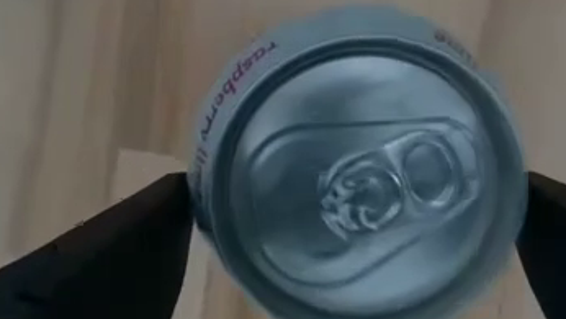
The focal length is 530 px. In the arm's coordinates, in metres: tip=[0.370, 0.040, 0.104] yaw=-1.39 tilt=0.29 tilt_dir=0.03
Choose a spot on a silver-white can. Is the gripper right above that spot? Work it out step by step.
Silver-white can: at (355, 175)
Where the gripper would land: (345, 198)
Error right in the image ≈ -0.002 m
Error up in the image ≈ 0.008 m
Image right, in the arm's axes = (cos(yaw), sin(yaw)) = (cos(-1.39), sin(-1.39)) = (0.180, -0.984)
Image up, in the arm's axes = (-sin(yaw), cos(yaw)) = (0.984, 0.180)
Move = error right × image right + error up × image up = -0.002 × (0.180, -0.984) + 0.008 × (0.984, 0.180) = (0.008, 0.003) m
New position = tip + move = (0.370, 0.040) + (0.008, 0.003) = (0.378, 0.043) m
Distance to move = √(0.008² + 0.003²) = 0.009 m
Lined up (within 0.02 m)? 0.009 < 0.02, so yes
